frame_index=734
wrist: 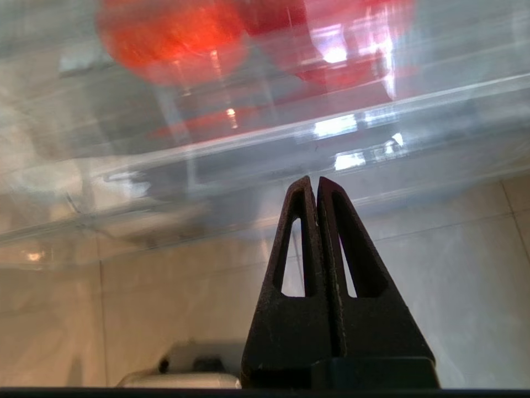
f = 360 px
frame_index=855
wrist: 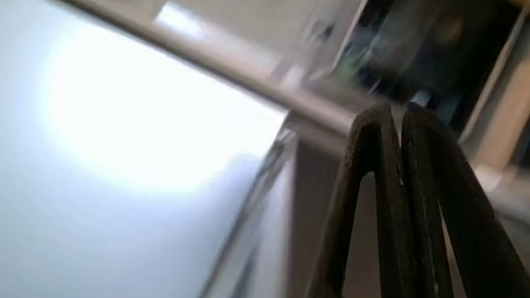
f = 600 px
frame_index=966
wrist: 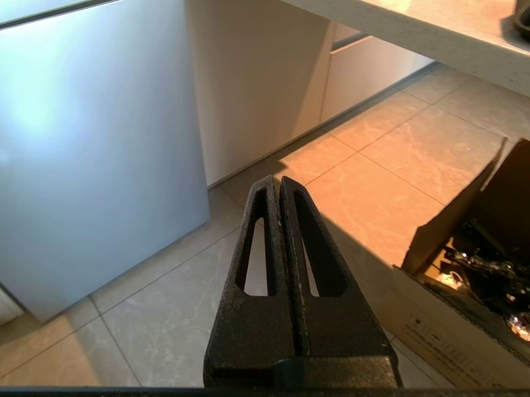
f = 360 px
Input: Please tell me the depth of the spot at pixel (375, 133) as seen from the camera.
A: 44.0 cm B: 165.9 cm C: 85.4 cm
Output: B
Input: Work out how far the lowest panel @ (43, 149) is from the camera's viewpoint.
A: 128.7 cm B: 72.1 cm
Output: B
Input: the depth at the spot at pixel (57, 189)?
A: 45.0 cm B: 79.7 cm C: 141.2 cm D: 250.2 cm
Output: B
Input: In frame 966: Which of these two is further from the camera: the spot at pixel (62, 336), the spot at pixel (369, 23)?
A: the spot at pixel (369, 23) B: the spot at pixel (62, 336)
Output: B
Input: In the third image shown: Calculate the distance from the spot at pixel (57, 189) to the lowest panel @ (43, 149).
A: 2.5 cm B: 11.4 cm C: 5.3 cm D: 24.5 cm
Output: B
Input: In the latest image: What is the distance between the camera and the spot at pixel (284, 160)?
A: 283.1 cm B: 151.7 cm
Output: B
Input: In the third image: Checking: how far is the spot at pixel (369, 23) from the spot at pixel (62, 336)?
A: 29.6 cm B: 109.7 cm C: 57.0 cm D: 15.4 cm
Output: B
